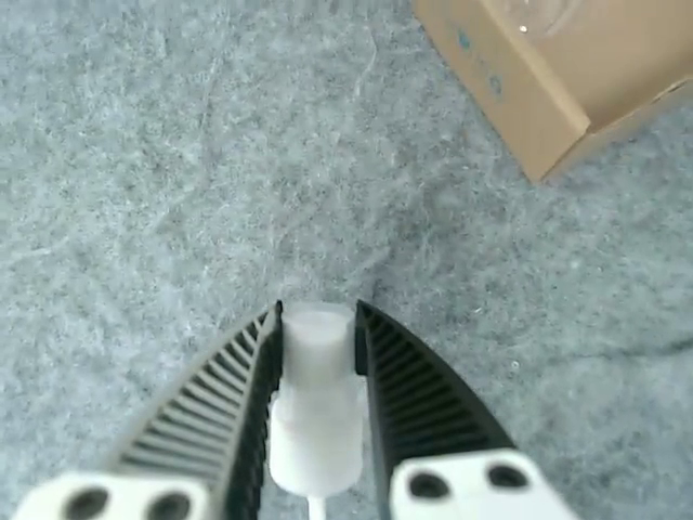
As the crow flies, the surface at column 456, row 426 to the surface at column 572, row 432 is 11.5 cm.
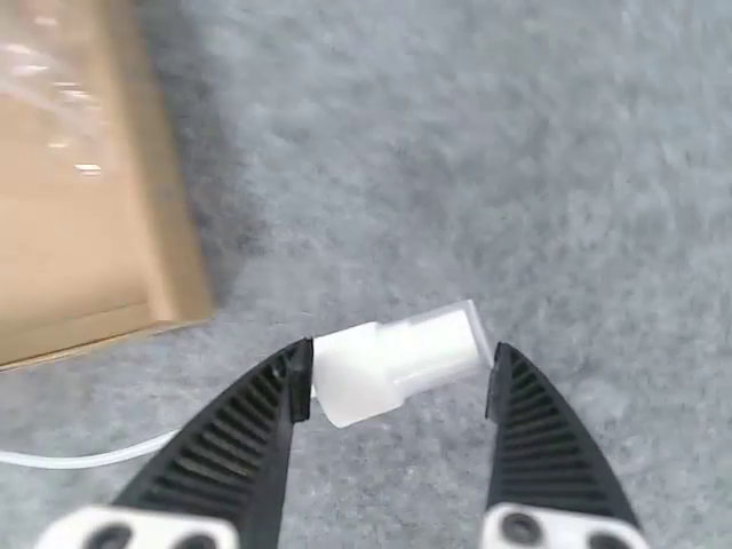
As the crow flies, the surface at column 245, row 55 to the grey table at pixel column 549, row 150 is 13.4 cm.
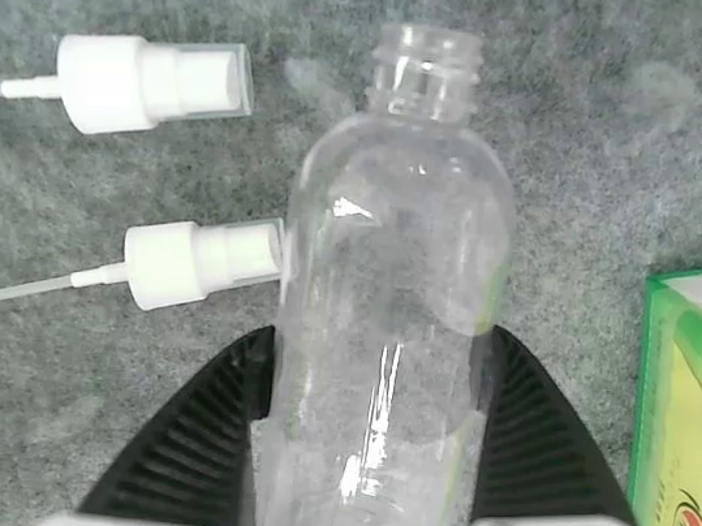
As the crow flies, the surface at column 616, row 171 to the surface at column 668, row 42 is 3.7 cm.
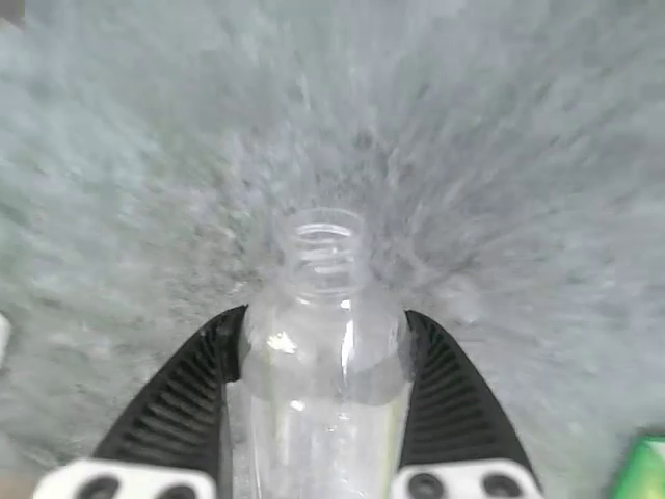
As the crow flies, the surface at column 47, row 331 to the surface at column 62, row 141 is 7.6 cm.
